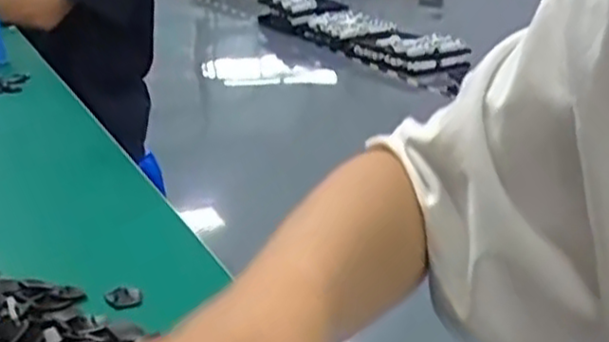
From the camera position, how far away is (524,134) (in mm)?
315

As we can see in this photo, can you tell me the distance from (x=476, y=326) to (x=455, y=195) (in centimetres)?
6.4

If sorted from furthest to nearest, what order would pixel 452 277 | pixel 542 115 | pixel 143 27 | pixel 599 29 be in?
pixel 143 27 > pixel 452 277 > pixel 542 115 > pixel 599 29

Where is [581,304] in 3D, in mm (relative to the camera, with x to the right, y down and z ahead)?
(127, 61, 342)

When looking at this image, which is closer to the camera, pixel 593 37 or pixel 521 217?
pixel 593 37

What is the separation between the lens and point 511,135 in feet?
1.040

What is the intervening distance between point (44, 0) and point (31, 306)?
34.68 inches

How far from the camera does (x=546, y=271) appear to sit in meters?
0.338

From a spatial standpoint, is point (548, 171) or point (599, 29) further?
point (548, 171)

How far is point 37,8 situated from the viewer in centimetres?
114.4

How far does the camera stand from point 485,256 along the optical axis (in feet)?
1.083

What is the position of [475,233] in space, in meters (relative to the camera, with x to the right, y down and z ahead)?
(0.076, 0.028, 0.331)

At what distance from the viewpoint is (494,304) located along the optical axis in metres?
0.342

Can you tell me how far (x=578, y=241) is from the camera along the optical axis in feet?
1.069

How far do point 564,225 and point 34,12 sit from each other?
3.282ft

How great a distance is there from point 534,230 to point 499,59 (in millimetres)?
79

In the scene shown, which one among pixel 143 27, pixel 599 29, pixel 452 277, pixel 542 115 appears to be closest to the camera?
pixel 599 29

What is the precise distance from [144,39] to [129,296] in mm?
986

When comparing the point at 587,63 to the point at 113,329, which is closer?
the point at 587,63

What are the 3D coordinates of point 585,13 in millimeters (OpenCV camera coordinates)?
(108, -60, 288)

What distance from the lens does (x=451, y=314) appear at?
1.173ft

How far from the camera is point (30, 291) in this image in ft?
1.280
